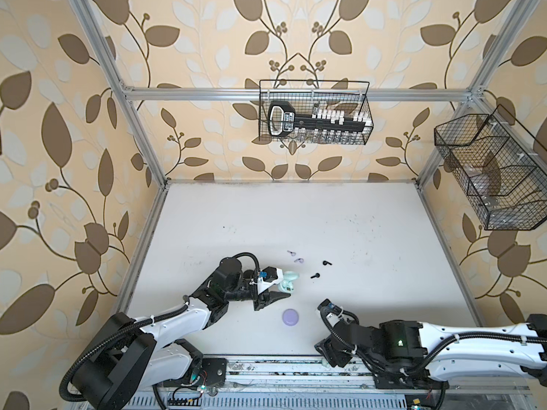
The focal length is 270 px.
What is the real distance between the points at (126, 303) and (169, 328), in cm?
50.7
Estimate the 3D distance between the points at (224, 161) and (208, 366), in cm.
77.2
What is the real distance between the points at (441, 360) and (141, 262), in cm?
94.5
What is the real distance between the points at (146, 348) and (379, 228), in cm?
89.8
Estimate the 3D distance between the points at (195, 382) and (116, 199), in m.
0.633
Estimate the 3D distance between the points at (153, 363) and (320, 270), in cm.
59.5
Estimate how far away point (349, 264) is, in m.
0.970
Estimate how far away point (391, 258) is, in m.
0.984
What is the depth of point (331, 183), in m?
1.222
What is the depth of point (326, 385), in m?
0.741
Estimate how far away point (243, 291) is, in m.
0.708
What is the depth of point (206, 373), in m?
0.743
